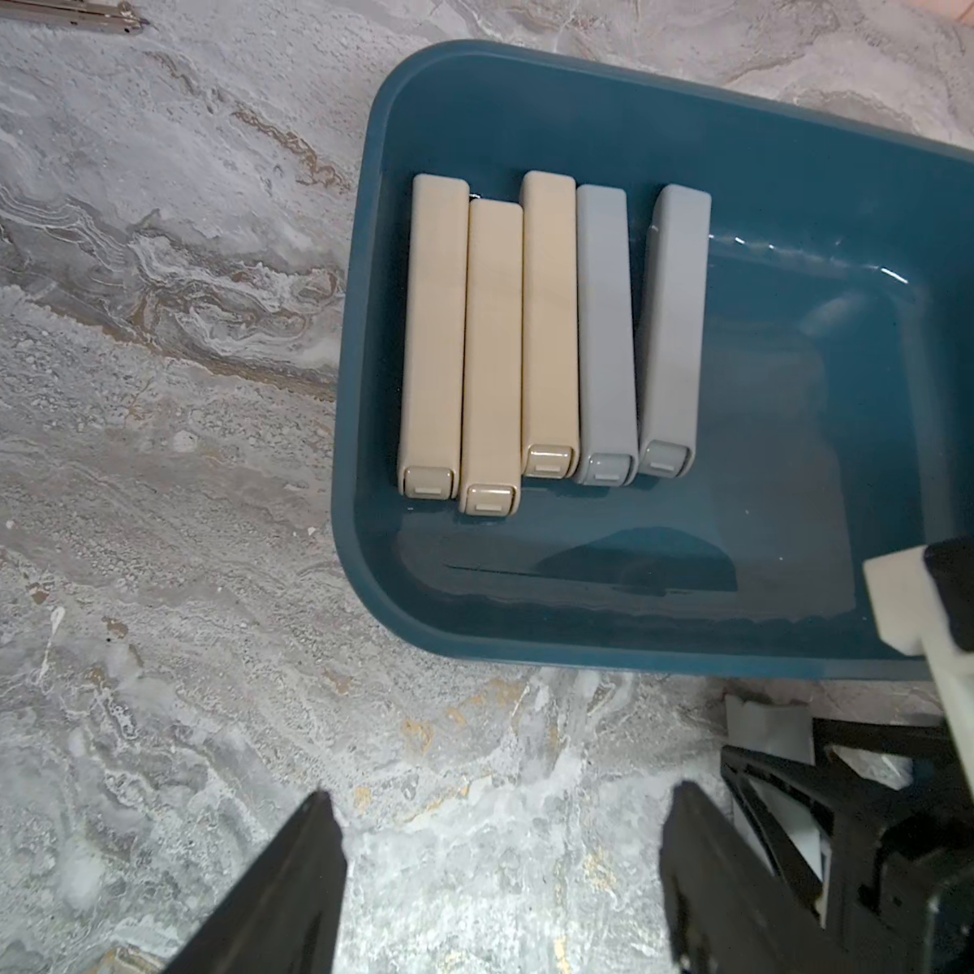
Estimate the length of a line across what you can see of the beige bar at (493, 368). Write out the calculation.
Actual size ≈ 14.1 cm
Edge pixels: (489, 515), (498, 201)
Size in pixels = √((498 - 489)² + (515 - 201)²) = 314 px
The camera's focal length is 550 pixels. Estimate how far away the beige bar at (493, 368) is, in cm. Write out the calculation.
Distance from the camera = focal length · actual size / size in pixels = 550 · 14.1 / 314 = 24.7 cm
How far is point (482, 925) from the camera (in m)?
0.24
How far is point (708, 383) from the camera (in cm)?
29.8
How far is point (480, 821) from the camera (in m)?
0.25
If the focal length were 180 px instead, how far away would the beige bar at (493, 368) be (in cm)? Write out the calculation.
Distance from the camera = focal length · actual size / size in pixels = 180 · 14.1 / 314 = 8.1 cm
